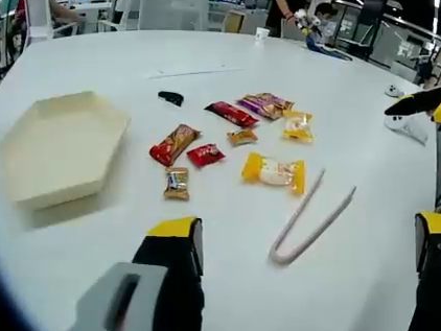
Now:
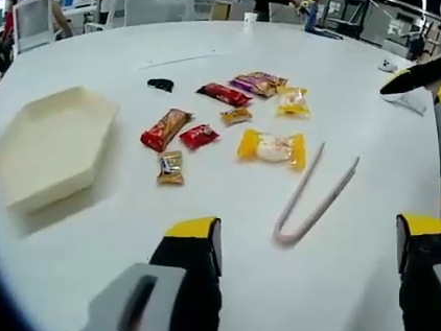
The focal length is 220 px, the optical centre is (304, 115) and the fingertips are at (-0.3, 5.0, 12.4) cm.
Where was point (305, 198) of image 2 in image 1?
[302, 222]
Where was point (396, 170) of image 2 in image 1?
[392, 199]
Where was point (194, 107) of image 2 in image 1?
[202, 124]
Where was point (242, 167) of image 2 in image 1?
[245, 189]
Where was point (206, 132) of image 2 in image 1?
[212, 152]
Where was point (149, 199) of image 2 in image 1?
[155, 211]
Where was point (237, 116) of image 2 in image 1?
[243, 137]
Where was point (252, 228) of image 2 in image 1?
[250, 247]
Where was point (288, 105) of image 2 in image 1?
[293, 130]
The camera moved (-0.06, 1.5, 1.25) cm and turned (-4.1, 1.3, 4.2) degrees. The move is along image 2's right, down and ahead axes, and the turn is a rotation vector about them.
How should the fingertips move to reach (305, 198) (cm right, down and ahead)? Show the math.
Match in image 1: (302, 222)
Lens distortion: too large to triangulate
Estimated depth ≈ 20.3 cm
Right of the camera ≈ 0.0 cm
Down from the camera ≈ 8.1 cm
From the fingertips = (right, down, depth) - fingertips = (0.0, 8.1, 20.3) - (-0.3, 5.0, 12.4) = (0.3, 3.1, 7.9) cm
Between the fingers? no
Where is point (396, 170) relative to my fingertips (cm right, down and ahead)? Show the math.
Match in image 1: (392, 199)
Lens distortion: too large to triangulate
Estimated depth ≈ 27.8 cm
Right of the camera ≈ 12.6 cm
Down from the camera ≈ 7.7 cm
From the fingertips = (right, down, depth) - fingertips = (12.6, 7.7, 27.8) - (-0.3, 5.0, 12.4) = (12.9, 2.7, 15.4) cm
Between the fingers? no
